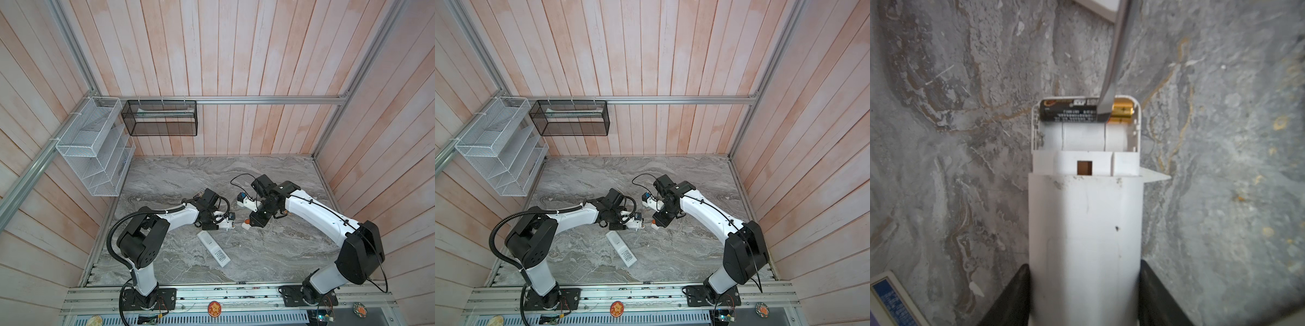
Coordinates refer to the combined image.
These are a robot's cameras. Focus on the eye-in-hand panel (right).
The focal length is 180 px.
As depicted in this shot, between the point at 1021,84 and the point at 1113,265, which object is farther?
the point at 1021,84

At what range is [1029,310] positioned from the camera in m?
0.085

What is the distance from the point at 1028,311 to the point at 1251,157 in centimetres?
12.3

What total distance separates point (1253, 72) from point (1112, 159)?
0.233 ft

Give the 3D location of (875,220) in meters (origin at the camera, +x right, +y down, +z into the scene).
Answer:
(-0.168, 0.042, 0.138)

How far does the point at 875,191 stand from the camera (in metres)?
0.136

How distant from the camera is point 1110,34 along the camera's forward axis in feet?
0.313

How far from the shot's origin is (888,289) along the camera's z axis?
12.7 cm

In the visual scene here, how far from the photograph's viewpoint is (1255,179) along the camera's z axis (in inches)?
3.33

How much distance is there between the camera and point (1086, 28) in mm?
98

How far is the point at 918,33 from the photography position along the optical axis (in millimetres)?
121

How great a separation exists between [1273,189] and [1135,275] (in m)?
0.071

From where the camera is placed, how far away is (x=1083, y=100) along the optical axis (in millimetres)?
87

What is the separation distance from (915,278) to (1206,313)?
0.633 ft

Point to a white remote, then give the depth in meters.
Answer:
(1084, 225), 0.082 meters

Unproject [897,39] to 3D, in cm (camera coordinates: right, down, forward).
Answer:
(-13.2, -8.0, 12.5)

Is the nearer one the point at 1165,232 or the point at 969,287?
the point at 1165,232

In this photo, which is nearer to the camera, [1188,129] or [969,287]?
[1188,129]
